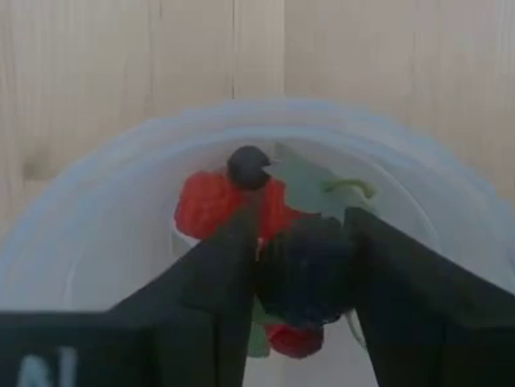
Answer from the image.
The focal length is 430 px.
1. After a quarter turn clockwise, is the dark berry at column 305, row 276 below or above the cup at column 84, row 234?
below
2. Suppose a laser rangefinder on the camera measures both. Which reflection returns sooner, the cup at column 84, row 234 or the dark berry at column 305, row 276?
the dark berry
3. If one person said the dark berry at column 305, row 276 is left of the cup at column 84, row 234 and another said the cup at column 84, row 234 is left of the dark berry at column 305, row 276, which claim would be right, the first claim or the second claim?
the second claim
